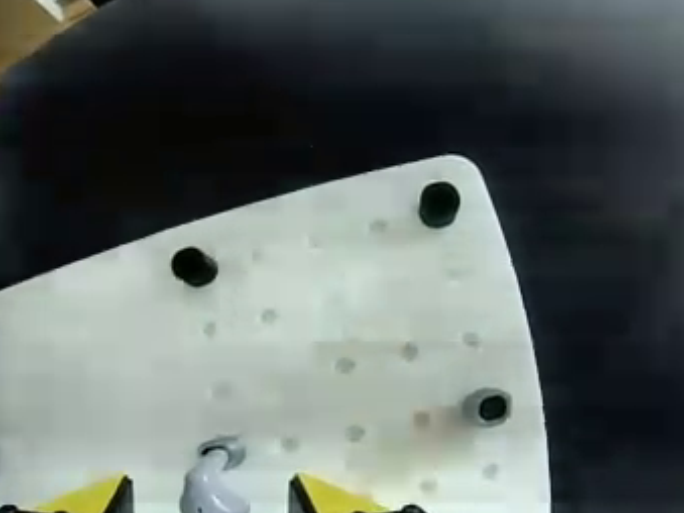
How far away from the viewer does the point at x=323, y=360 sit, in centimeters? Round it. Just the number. 13
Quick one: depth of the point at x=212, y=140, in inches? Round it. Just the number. 6
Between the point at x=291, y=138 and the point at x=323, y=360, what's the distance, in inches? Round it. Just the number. 3
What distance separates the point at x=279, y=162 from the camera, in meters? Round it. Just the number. 0.16
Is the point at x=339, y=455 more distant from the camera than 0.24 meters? No
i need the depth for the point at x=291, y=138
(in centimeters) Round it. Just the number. 16
